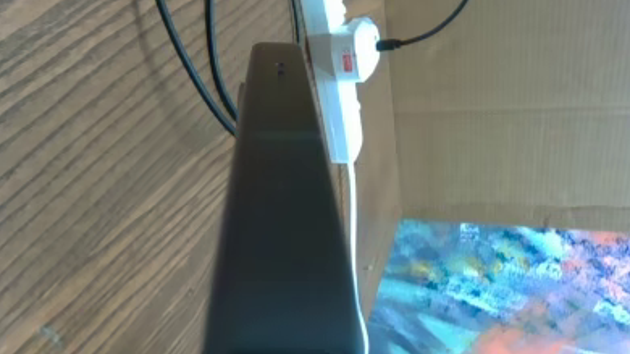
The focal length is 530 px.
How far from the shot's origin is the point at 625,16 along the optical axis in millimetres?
752

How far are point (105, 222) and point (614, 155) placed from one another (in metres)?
0.81

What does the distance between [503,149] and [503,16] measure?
0.693 feet

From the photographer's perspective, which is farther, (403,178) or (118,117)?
(403,178)

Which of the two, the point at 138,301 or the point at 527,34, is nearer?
the point at 138,301

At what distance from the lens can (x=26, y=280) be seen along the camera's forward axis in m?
0.20

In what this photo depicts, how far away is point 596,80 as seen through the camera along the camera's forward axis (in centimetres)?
80.0

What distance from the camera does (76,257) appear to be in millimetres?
227

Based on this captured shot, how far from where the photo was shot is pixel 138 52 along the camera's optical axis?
0.27 meters

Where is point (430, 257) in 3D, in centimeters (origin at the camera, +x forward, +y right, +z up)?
(105.1, 21.7, -15.6)

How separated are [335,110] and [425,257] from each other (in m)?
0.58

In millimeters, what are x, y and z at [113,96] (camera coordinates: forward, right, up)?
(250, -100, 40)

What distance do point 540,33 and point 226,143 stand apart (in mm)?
597

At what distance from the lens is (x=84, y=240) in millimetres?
232

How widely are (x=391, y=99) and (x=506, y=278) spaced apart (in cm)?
41.4

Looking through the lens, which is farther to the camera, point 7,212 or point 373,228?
point 373,228

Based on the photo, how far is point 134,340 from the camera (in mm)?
268

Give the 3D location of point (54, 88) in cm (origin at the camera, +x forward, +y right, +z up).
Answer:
(21.4, -11.3, 3.9)

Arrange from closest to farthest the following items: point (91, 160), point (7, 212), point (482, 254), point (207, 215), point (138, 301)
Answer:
point (7, 212) → point (91, 160) → point (138, 301) → point (207, 215) → point (482, 254)

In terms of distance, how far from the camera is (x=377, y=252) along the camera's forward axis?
807 millimetres

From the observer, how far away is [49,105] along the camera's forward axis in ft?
0.69

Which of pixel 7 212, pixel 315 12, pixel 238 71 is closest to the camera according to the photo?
pixel 7 212

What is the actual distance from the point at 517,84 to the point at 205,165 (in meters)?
0.64
